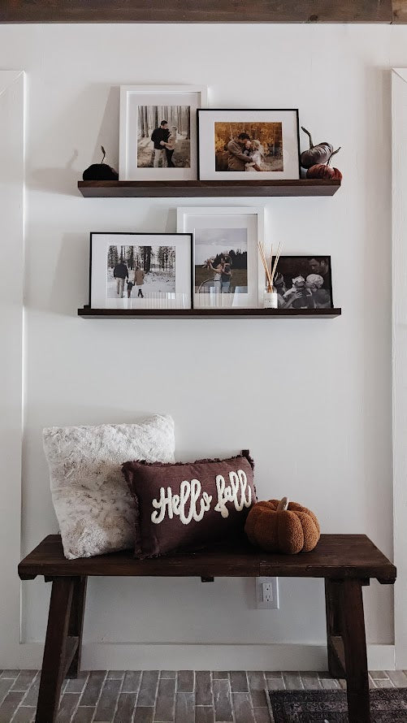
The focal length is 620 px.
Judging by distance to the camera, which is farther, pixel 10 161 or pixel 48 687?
pixel 10 161

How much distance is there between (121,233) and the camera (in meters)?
2.27

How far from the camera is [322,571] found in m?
1.86

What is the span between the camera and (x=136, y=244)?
228cm

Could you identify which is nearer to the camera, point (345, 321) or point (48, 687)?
point (48, 687)

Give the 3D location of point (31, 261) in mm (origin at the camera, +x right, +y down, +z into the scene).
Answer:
(-651, -376, 2330)

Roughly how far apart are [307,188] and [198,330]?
0.65 metres

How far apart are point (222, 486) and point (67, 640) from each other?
76 centimetres

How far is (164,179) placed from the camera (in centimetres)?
229

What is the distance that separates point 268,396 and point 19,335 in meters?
0.96

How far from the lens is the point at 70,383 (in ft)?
7.63

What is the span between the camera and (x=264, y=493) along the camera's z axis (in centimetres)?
232

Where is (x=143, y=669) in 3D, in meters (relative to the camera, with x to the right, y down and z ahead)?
(-0.22, 1.13, 2.25)

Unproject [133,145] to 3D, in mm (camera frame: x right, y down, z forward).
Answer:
(-261, -809, 2303)

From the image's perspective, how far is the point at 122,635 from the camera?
2.28 meters

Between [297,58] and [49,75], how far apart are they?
37.3 inches

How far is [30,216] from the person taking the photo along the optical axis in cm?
234

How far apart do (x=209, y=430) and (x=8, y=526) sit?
823 millimetres

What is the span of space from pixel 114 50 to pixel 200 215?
2.35 feet

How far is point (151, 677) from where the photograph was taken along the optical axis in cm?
220
